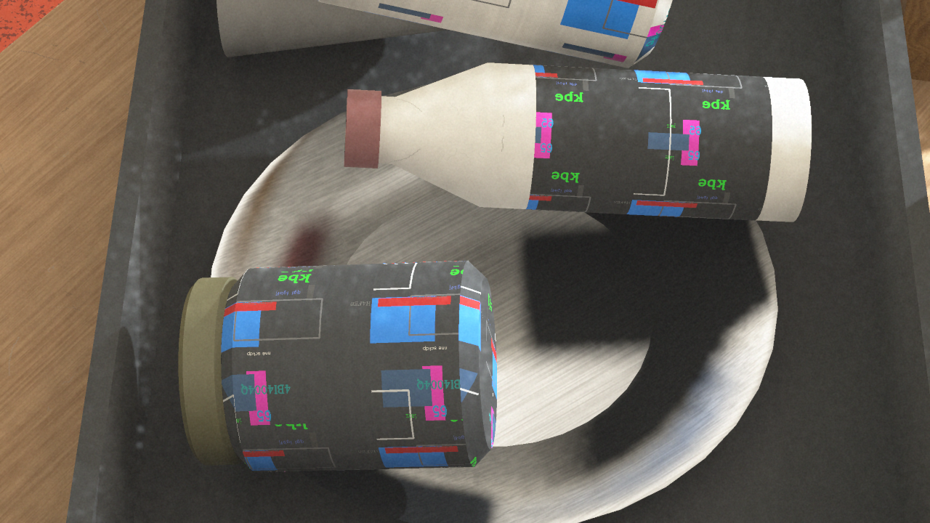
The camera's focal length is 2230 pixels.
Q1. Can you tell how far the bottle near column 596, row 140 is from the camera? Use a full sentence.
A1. The z-distance from the camera to the bottle near column 596, row 140 is 33.0 inches.

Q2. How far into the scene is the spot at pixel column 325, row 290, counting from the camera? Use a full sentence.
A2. The spot at pixel column 325, row 290 lies at roughly 30.4 inches from the camera.

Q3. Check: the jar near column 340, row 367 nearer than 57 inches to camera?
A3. yes

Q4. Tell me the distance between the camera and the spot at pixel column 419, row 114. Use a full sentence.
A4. The depth of the spot at pixel column 419, row 114 is 33.4 inches.

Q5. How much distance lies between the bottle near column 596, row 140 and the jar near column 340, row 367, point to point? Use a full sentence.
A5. The estimated distance from the jar near column 340, row 367 to the bottle near column 596, row 140 is 5.8 inches.

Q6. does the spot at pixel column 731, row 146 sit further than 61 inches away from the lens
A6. no

